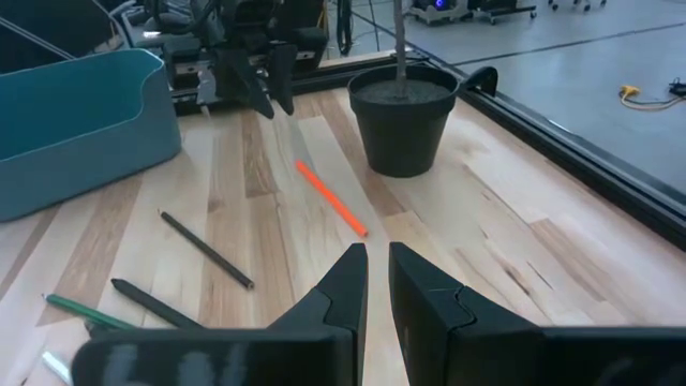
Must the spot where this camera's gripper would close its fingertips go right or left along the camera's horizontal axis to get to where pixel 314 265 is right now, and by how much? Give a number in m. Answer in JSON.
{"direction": "left", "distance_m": 0.037}

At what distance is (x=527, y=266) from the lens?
0.968ft

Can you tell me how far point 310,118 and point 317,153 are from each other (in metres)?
0.11

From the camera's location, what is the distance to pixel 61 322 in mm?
286

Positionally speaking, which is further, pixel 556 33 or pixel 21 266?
pixel 556 33

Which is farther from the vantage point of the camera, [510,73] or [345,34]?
[510,73]

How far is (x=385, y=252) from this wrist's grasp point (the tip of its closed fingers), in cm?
21.6

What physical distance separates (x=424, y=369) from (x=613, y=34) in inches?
186.03

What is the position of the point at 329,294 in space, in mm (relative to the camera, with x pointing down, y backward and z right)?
(20, -71, -3)

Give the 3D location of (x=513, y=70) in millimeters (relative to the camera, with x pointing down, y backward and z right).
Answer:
(-1100, -3053, 1501)

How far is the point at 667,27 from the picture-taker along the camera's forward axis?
11.743ft

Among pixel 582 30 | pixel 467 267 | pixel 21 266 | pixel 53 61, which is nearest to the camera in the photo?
pixel 467 267

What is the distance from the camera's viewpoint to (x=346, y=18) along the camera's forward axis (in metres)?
1.40

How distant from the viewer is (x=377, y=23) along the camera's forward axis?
4.06 metres

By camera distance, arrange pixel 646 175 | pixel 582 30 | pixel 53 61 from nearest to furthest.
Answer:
pixel 53 61 → pixel 646 175 → pixel 582 30

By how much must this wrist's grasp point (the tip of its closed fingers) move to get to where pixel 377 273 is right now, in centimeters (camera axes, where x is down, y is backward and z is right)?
(5.0, -19.2, 1.9)

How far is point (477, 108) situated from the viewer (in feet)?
1.76

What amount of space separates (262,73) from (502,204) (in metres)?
0.31

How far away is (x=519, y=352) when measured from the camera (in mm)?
42

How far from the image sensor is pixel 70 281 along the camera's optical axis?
32.2cm

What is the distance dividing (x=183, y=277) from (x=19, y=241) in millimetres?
213

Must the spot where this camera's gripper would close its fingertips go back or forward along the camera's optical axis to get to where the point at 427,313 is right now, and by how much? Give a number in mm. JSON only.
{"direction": "back", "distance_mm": 37}

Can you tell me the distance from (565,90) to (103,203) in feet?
10.06

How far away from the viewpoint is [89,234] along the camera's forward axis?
1.230 feet

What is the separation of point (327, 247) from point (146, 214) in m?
0.22

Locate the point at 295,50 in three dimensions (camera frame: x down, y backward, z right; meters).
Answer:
(-0.165, -0.399, -0.056)

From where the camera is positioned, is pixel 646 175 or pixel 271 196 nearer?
pixel 271 196
